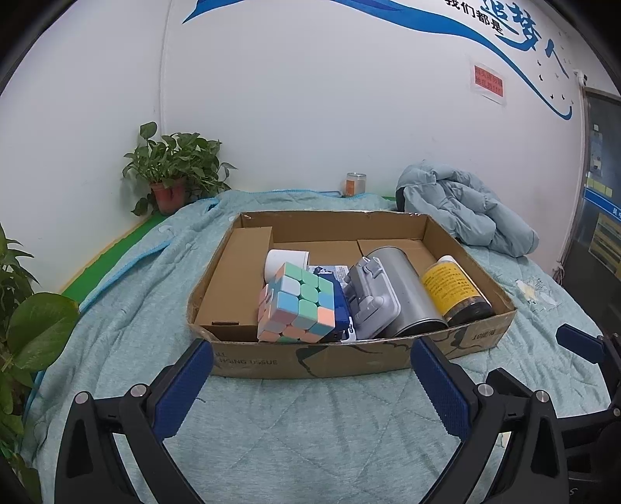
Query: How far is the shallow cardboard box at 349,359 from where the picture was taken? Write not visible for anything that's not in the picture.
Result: I'd estimate 23.7 centimeters.
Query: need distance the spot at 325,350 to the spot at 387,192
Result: About 95.7 centimeters, straight-line.
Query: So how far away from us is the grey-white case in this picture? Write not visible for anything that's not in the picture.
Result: About 25.8 centimeters from the camera.
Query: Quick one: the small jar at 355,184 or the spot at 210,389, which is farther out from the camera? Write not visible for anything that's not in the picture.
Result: That would be the small jar at 355,184.
